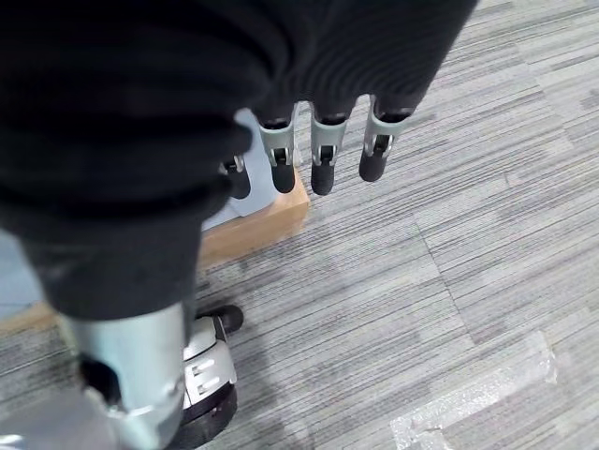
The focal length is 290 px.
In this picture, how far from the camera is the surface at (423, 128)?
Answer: ~701 mm
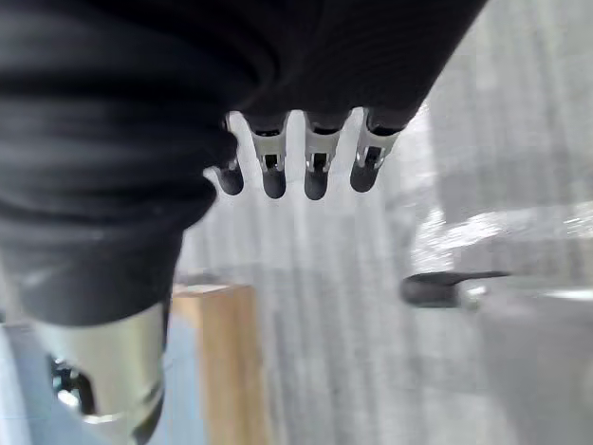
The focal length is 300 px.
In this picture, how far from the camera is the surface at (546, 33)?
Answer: ~530 mm
